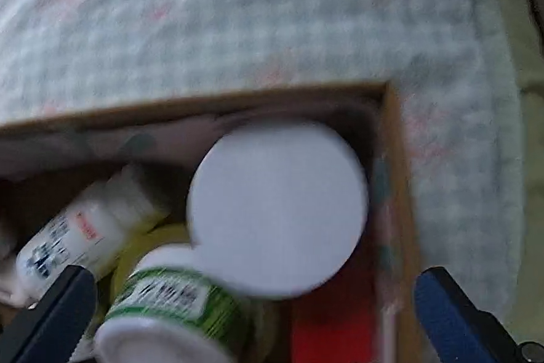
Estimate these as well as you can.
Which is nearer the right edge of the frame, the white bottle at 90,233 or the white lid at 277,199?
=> The white lid
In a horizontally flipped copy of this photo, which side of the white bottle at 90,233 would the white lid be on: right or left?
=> Left
